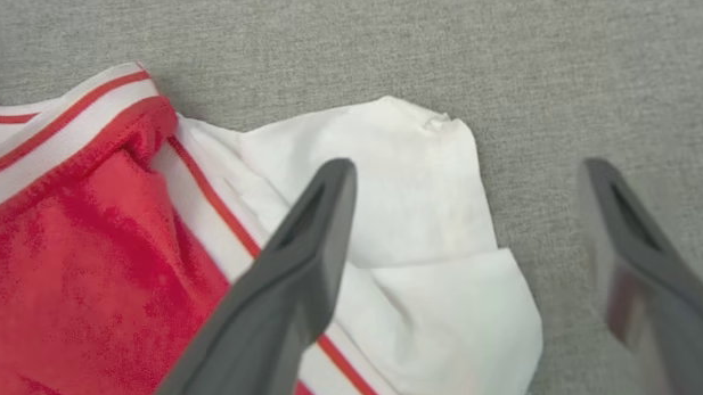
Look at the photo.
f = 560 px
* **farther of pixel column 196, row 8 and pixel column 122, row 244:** pixel column 196, row 8
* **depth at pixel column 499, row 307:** 17 cm
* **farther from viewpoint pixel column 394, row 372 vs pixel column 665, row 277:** pixel column 394, row 372
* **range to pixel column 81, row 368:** 17 cm
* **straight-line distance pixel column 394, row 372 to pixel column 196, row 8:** 16 cm
